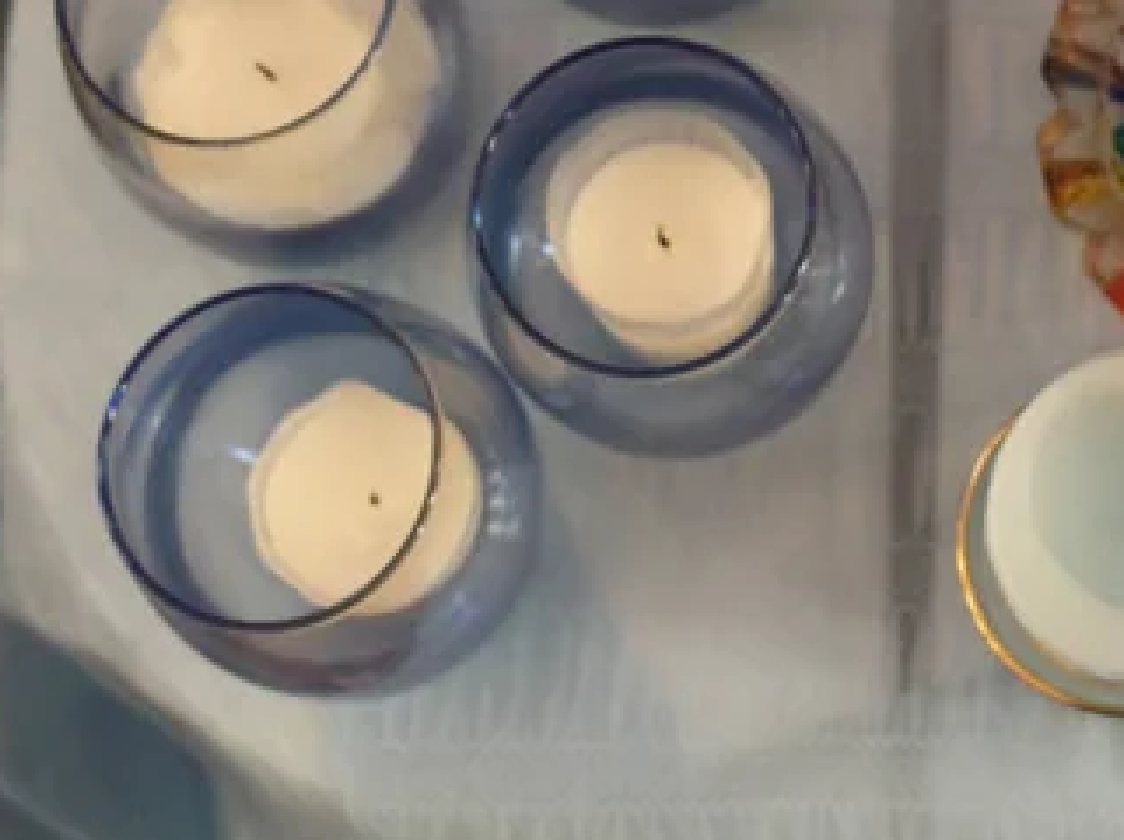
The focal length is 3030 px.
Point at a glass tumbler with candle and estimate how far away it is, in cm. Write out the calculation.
Location: (320, 488)
Edges: (113, 393), (523, 579)
Apparent size = sqrt((523 - 113)**2 + (579 - 393)**2) = 450 px
True size ~ 8.3 cm
Distance from the camera = focal length * true size / apparent size = 3030 * 8.3 / 450 = 55.9 cm
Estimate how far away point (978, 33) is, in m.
0.594
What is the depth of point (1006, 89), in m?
0.591
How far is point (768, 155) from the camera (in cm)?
56.4
